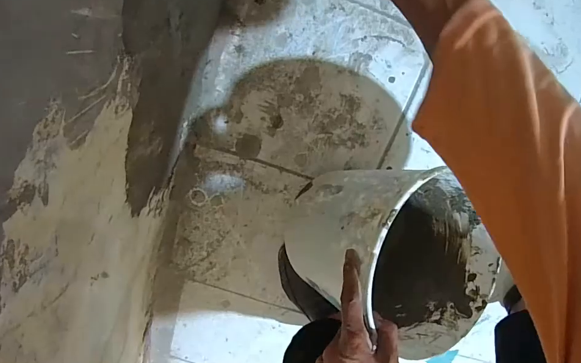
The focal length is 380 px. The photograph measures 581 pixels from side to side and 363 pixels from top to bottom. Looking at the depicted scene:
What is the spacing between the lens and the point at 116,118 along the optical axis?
282 millimetres

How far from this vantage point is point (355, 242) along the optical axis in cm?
39.3

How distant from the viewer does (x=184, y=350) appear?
0.866m

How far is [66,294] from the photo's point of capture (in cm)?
25.6

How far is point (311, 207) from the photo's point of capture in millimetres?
515

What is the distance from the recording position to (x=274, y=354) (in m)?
0.833

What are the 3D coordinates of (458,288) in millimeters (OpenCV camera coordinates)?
(247, 145, 493)

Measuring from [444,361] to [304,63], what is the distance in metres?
0.774

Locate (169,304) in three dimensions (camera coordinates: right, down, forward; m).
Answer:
(-0.275, 0.271, 0.788)

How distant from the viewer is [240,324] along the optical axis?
0.807 metres

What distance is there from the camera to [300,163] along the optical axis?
63.2cm

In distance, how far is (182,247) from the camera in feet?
2.327

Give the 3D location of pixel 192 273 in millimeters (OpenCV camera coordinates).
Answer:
(-201, 187, 740)
